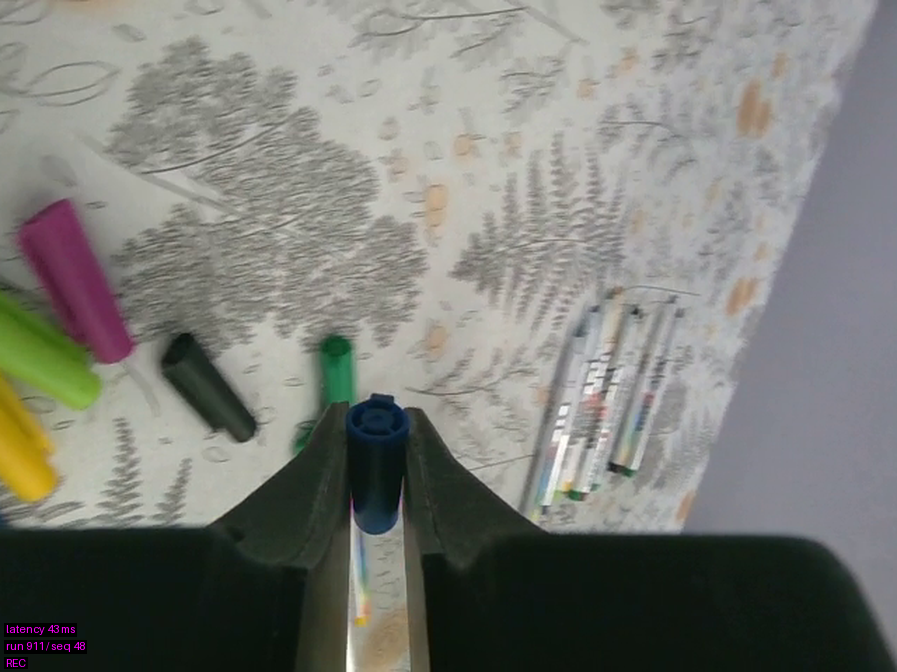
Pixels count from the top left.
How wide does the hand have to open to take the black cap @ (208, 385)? ~1.3 centimetres
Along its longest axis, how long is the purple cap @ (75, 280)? ~4.1 centimetres
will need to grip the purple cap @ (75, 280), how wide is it ~1.4 centimetres
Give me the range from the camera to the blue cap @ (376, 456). ~12.1 centimetres
